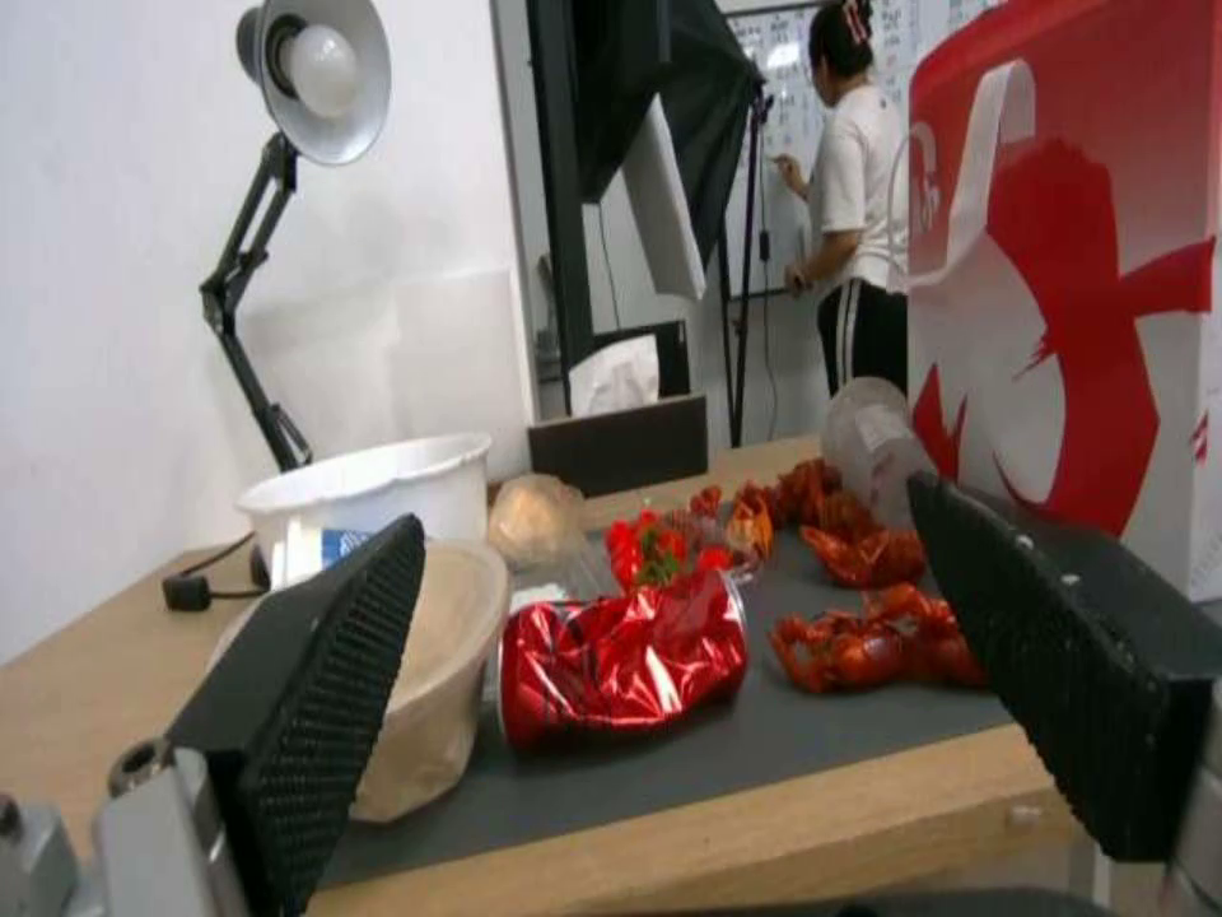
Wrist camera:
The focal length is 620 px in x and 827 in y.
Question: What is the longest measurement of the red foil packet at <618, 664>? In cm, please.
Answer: 12.5 centimeters

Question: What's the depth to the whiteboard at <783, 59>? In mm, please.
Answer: 2500 millimeters

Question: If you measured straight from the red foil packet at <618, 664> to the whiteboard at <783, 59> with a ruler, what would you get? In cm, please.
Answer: 263.7 centimeters

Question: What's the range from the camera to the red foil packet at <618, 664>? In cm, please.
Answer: 32.5 centimeters

